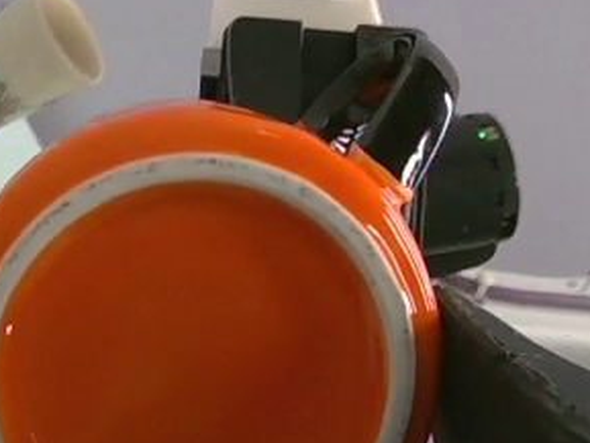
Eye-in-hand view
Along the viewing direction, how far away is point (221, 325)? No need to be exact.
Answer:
Around 12 cm.
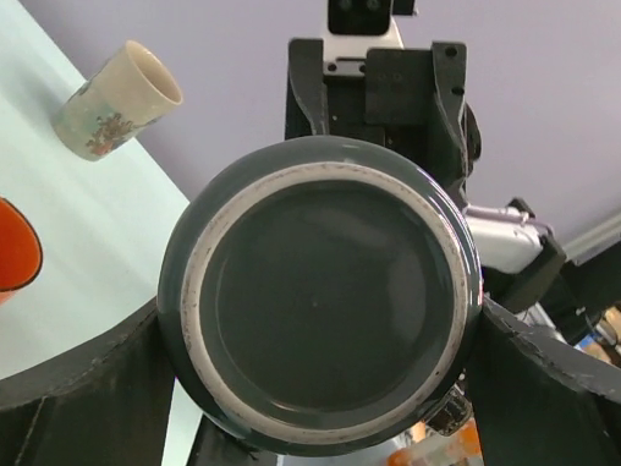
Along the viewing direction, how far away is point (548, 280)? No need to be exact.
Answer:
Around 55 cm.
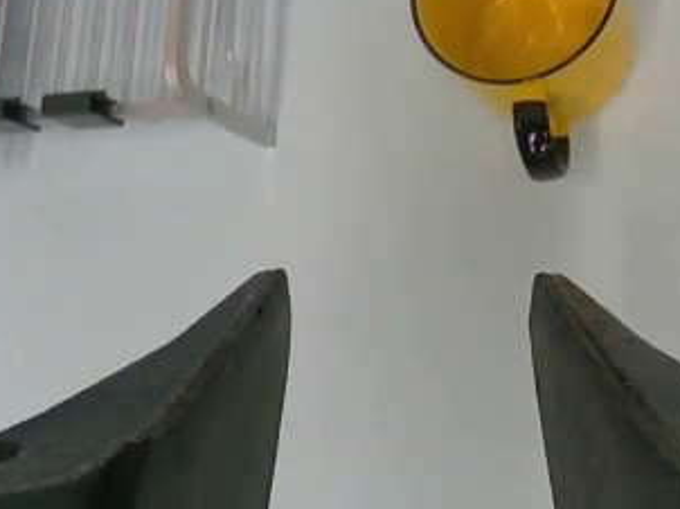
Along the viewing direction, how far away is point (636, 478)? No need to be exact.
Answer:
Around 8 cm.
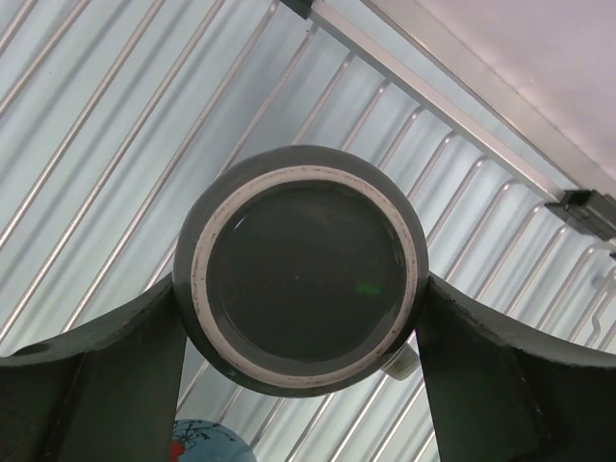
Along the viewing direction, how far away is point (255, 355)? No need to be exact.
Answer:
Around 12 cm.
